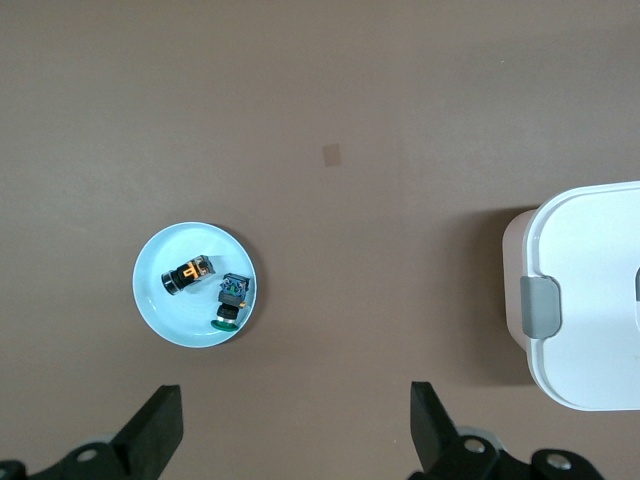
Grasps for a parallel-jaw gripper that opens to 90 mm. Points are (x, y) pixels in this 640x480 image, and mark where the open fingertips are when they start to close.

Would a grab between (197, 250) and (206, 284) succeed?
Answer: Yes

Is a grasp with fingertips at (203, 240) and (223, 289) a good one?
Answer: No

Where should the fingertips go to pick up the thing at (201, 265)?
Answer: [[183, 257], [200, 287]]

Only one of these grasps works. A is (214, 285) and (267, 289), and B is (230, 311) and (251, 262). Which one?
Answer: A

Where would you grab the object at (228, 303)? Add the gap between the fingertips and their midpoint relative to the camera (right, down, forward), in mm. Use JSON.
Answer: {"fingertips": [[213, 307], [262, 293]], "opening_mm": 77, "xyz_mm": [-124, 82, 563]}

